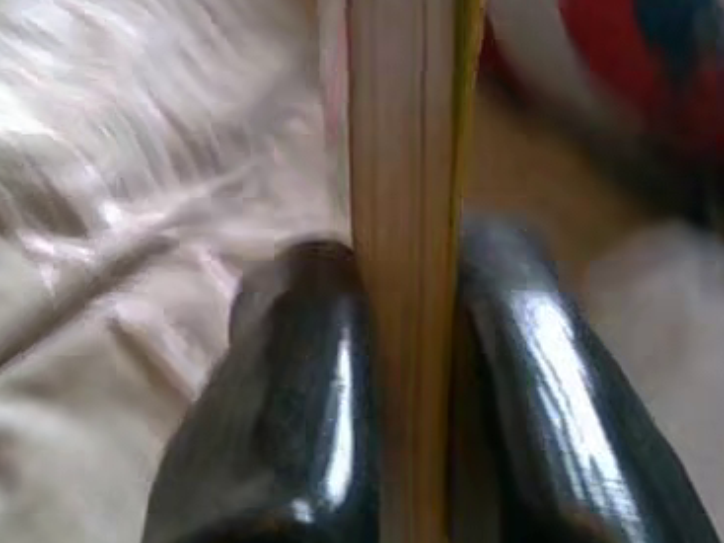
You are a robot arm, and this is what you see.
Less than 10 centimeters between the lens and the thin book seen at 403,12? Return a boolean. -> True
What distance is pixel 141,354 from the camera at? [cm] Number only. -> 32.6
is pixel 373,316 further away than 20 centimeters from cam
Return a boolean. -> False
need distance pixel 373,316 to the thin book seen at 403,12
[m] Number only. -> 0.030
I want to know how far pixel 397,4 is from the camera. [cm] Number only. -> 7.4
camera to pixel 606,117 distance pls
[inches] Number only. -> 24.9
